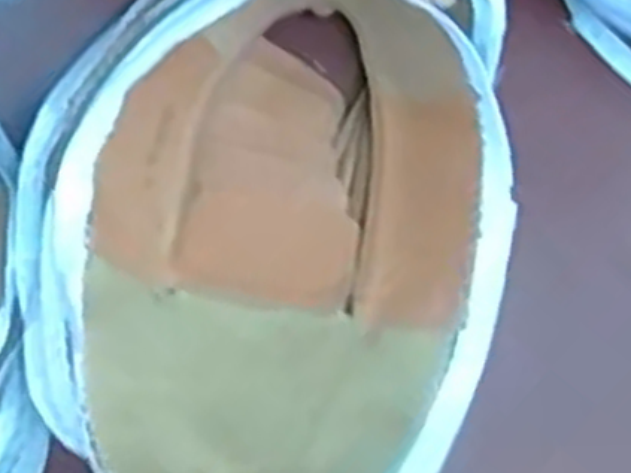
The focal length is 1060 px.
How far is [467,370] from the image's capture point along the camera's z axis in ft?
1.544

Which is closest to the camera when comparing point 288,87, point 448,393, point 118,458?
point 118,458

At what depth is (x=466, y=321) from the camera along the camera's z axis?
1.559 feet

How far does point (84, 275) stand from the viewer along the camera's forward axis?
0.425 metres

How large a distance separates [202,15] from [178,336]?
0.135 metres

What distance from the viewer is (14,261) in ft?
1.558

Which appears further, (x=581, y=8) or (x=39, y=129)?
(x=581, y=8)

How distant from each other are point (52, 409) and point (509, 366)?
0.821 ft

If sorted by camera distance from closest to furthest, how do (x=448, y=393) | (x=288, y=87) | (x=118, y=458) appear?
(x=118, y=458)
(x=448, y=393)
(x=288, y=87)

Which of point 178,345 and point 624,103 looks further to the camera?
point 624,103

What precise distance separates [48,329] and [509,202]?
0.674 ft

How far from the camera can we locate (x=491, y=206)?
47.9 cm

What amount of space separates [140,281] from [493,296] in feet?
0.506

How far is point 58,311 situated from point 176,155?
0.284ft

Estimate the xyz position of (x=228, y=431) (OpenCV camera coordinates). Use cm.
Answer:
(-3.6, 8.1, 44.9)

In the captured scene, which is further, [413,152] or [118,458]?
[413,152]

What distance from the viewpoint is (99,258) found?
1.411ft

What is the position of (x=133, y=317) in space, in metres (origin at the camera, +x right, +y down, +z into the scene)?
(-0.073, 0.032, 0.437)

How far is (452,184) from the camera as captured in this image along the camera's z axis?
486mm

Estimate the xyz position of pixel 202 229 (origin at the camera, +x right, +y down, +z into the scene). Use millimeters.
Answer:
(-51, -4, 487)

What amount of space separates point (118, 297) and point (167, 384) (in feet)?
0.133

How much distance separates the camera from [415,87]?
1.654ft

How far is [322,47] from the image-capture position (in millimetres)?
540
